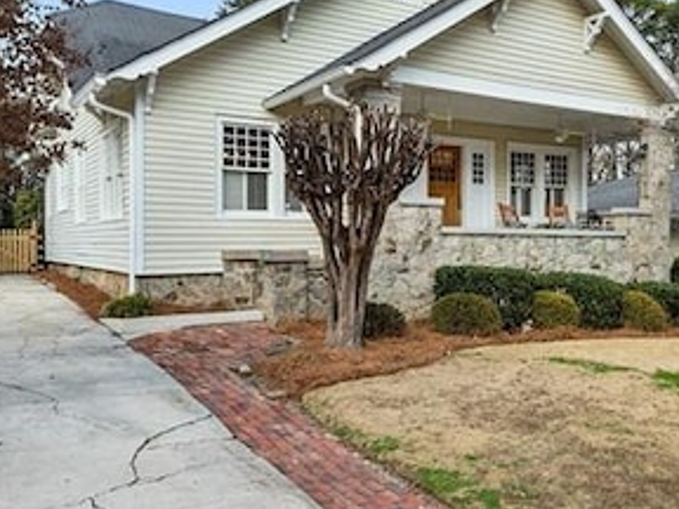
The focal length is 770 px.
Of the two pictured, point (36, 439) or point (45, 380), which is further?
point (45, 380)

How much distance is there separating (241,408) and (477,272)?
5414mm

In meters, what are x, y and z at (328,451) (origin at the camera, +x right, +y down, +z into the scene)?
(-0.04, 1.38, 5.66)

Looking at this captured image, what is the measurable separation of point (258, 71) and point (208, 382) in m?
8.02

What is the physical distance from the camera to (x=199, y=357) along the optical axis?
28.8 ft

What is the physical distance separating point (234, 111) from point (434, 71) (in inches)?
151

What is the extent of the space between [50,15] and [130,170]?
5756mm

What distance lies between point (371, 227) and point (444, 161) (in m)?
7.40

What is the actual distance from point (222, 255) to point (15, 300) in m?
3.94

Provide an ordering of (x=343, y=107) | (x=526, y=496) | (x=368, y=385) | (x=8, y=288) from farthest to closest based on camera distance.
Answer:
(x=8, y=288)
(x=343, y=107)
(x=368, y=385)
(x=526, y=496)

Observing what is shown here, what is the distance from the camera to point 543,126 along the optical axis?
52.2 ft

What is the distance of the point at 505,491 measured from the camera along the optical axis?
15.1 feet

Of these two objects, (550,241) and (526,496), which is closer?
(526,496)

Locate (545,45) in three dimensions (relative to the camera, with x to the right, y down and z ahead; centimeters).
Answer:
(372, -378, 1335)

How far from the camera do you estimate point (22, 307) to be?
13.7 meters

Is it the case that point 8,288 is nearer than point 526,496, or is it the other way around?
point 526,496

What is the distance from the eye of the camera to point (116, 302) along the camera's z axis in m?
12.5

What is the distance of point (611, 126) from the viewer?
602 inches

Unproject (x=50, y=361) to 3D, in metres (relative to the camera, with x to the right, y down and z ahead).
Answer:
(-2.92, 1.08, 8.80)

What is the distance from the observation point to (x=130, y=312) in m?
12.3

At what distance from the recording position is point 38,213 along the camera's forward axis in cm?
2429

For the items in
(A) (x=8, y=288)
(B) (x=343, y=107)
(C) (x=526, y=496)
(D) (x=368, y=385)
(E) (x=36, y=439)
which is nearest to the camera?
(C) (x=526, y=496)

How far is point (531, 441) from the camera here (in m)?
5.39
